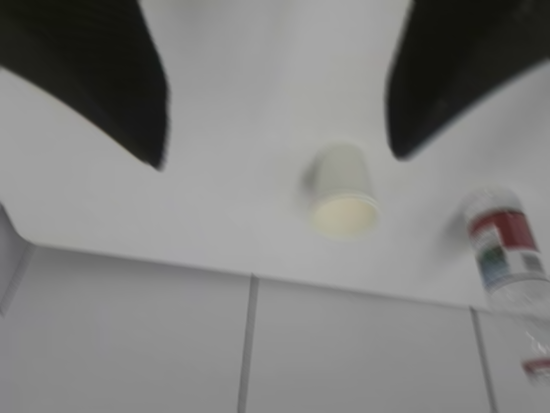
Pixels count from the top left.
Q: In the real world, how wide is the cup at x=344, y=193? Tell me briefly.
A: Looks like 6.4 cm.
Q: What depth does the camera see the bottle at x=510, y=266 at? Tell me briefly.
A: About 45.7 cm from the camera.
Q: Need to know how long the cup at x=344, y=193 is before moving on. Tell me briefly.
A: Maybe 10.8 cm.
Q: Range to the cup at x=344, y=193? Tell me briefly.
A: About 42.0 cm.
